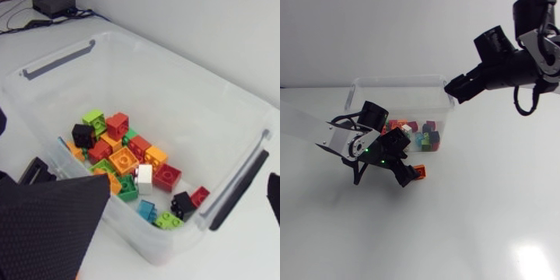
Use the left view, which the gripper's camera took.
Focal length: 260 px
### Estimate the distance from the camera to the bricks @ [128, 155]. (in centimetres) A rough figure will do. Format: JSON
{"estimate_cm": 38}

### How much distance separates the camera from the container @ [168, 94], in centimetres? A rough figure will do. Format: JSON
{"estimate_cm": 33}

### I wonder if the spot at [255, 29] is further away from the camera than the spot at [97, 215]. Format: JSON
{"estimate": true}

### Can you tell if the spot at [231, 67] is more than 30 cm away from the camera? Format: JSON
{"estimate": true}

